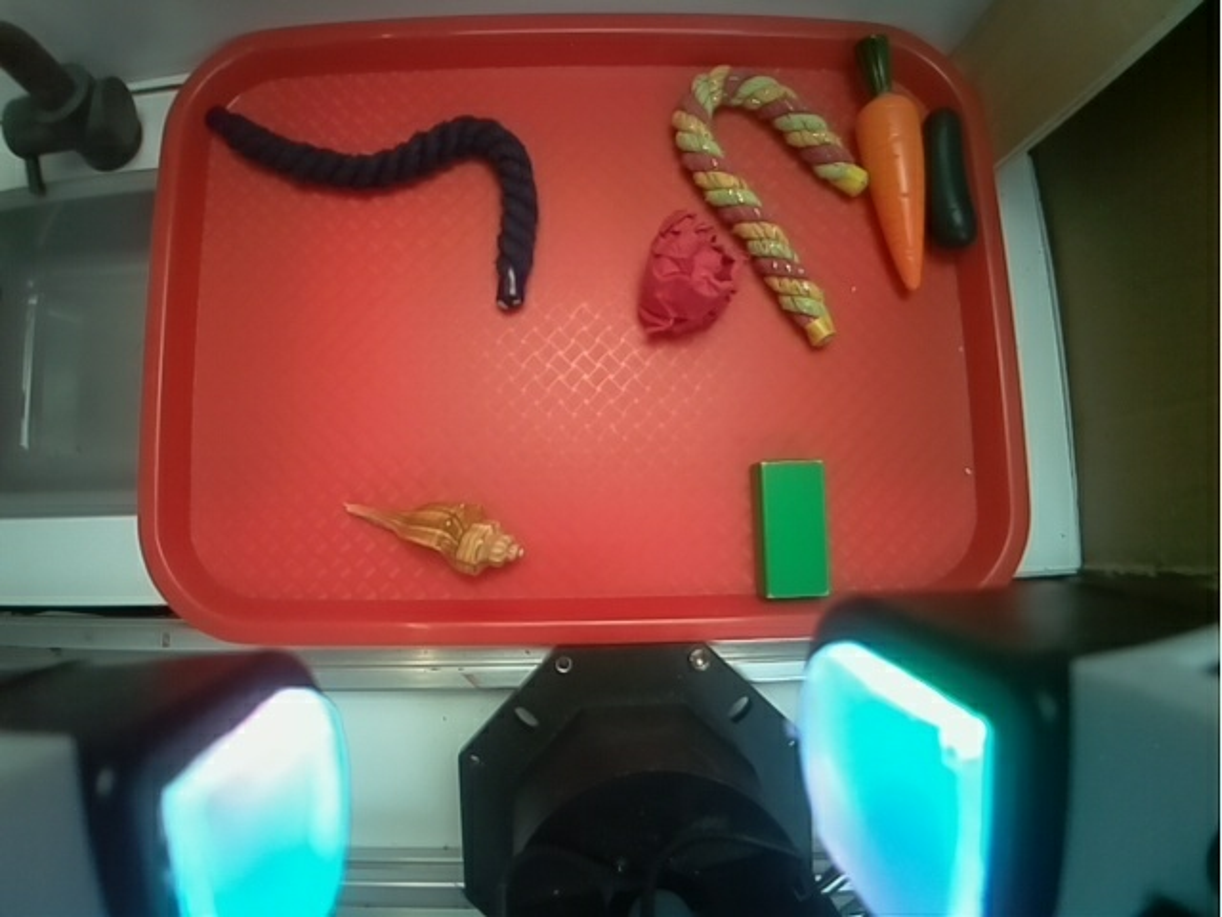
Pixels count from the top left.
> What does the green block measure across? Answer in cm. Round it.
Somewhere near 3cm.
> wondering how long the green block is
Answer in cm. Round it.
Maybe 6cm.
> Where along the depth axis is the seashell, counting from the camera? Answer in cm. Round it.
The depth is 28cm.
